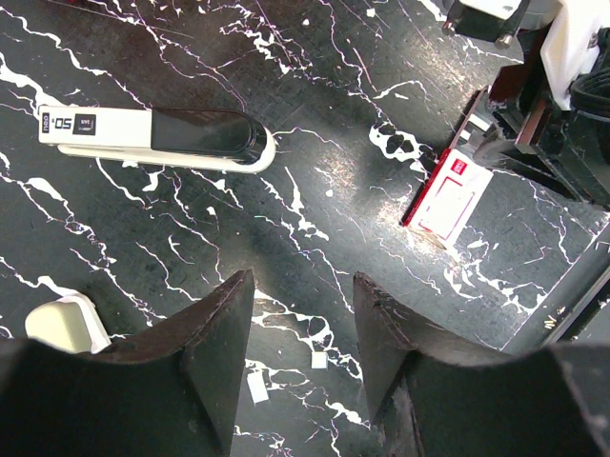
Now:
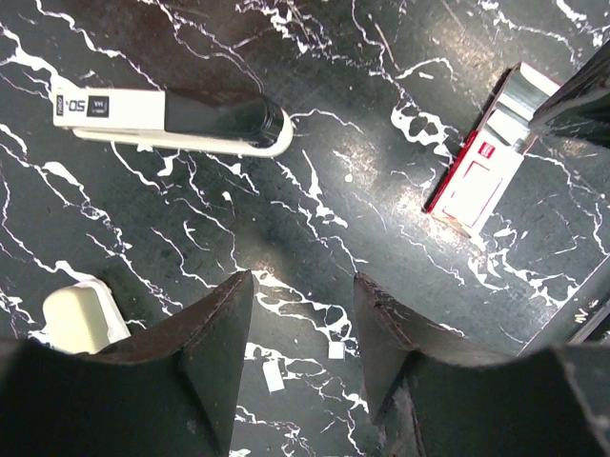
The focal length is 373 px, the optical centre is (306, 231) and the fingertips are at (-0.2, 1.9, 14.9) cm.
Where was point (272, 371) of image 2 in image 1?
[256, 382]
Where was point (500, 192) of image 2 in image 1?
[473, 206]
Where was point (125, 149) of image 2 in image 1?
[110, 165]
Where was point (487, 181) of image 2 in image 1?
[460, 195]
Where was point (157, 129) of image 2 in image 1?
[144, 146]
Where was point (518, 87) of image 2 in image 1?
[486, 108]
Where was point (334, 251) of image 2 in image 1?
[316, 264]
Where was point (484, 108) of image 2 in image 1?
[456, 127]
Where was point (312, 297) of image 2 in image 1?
[295, 308]
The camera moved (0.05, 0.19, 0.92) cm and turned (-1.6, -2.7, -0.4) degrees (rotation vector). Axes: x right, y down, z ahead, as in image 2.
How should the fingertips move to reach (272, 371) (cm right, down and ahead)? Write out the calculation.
Match in image 1: (256, 382)
Lens distortion: small
Corrected for the turn = (256, 382) rotated by (1.6, 2.7, 0.4) degrees = (273, 369)
Disparity in y = 369 − 371 = -2 px, too small to triangulate
Estimated depth ≈ 29.3 cm
Right of the camera = (x − centre x) × depth ÷ focal length = (272 − 306) × 29.3 ÷ 373 = -2.7 cm
Down from the camera = (y − centre y) × depth ÷ focal length = (371 − 231) × 29.3 ÷ 373 = 11.0 cm
Offset = (right, down, depth) − fingertips = (-2.7, 11.0, 29.3) − (-0.2, 1.9, 14.9) = (-2.5, 9.1, 14.4) cm
Would closing now pinch that exact spot? no
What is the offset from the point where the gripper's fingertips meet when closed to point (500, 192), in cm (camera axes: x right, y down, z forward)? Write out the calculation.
Match in image 1: (473, 206)
Lens distortion: small
Corrected for the turn = (473, 206) rotated by (1.6, 2.7, 0.4) degrees = (495, 196)
Disparity in x = 495 − 500 = -5 px, too small to triangulate
Estimated depth ≈ 26.5 cm
Right of the camera ≈ 14.0 cm
Down from the camera ≈ -2.8 cm
Offset = (right, down, depth) − fingertips = (14.0, -2.8, 26.5) − (-0.2, 1.9, 14.9) = (14.2, -4.7, 11.6) cm
Would closing now pinch that exact spot? no
